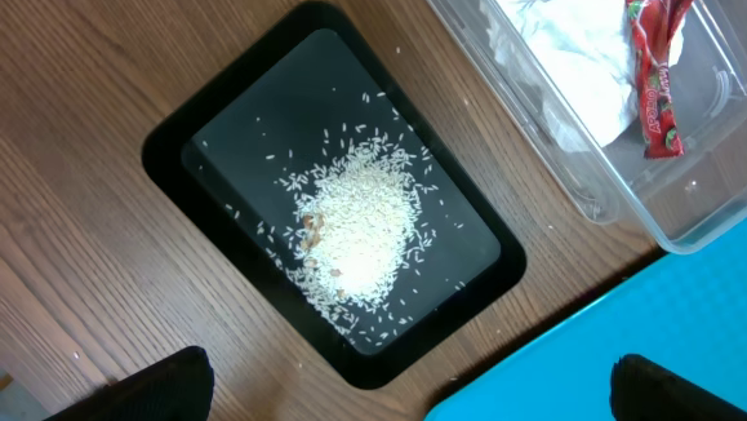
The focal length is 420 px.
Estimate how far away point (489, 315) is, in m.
0.398
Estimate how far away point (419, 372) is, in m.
0.404
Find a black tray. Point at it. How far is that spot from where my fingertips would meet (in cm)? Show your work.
Where the fingertips would meet: at (411, 371), depth: about 9.5 cm
Black tray: at (288, 92), depth: about 34.1 cm
Forward = object depth - fingertip depth = 34.1 - 9.5 = 24.6 cm
Right of the fingertips: about -10.3 cm
Down from the fingertips: about -14.0 cm
Distance = sqrt(forward^2 + right^2 + down^2) = sqrt(24.6^2 + (-10.3)^2 + (-14.0)^2) = 30.1 cm
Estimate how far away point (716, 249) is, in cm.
39.9
